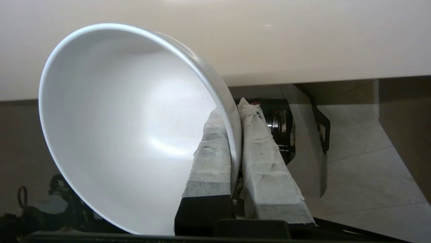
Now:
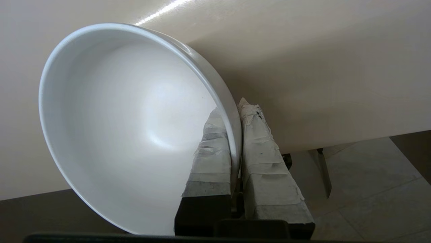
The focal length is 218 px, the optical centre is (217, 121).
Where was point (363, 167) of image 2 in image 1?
[361, 179]
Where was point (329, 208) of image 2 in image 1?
[318, 212]
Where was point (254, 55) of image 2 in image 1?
out of view
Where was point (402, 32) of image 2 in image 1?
out of view
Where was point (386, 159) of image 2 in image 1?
[386, 176]
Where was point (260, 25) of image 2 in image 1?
out of view
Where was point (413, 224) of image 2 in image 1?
out of view
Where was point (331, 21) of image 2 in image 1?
out of view
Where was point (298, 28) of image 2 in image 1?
out of view
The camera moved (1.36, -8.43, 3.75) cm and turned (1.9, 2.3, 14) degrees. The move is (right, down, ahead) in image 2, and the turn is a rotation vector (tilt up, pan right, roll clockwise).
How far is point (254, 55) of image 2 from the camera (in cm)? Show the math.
Same point in image 1: out of view, so can't triangulate
Estimated depth ≈ 15.9 cm
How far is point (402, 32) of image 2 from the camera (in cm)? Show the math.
Same point in image 1: out of view, so can't triangulate
Estimated depth ≈ 12.9 cm
